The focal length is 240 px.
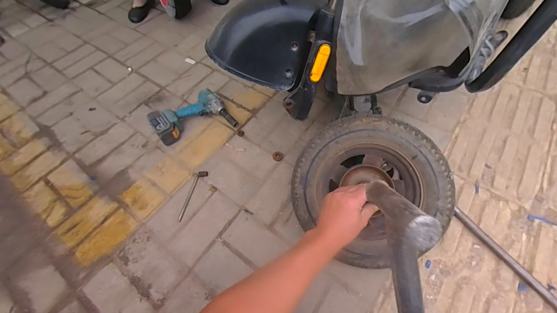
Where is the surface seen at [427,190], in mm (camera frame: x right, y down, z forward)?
(310, 71, 489)

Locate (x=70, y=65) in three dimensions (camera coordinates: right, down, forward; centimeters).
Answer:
(-92.8, -40.7, 105.1)

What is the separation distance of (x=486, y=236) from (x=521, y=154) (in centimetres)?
32.7

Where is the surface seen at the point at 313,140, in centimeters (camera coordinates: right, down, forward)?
(8.4, -3.8, 55.9)

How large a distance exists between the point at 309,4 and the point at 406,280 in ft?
1.493

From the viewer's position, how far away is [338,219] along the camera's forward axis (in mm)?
368

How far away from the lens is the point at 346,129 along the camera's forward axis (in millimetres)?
530

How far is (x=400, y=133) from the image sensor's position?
0.503 m

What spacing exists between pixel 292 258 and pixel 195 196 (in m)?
0.441

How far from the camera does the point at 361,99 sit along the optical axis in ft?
2.179

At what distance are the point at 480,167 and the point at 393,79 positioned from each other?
0.465m

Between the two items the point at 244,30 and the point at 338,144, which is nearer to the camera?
the point at 244,30

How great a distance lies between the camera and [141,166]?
0.748 m

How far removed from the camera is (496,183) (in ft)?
2.182

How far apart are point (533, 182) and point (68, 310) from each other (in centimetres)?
125.5

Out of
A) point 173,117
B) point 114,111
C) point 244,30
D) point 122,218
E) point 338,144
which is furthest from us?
point 114,111

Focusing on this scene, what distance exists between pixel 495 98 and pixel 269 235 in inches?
35.58

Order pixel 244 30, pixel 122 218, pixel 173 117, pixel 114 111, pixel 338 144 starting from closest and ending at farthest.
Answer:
pixel 244 30
pixel 338 144
pixel 122 218
pixel 173 117
pixel 114 111

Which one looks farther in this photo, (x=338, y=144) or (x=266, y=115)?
(x=266, y=115)

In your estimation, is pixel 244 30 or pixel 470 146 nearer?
pixel 244 30

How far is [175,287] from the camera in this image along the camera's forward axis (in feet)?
1.887

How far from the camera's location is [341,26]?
0.405 m
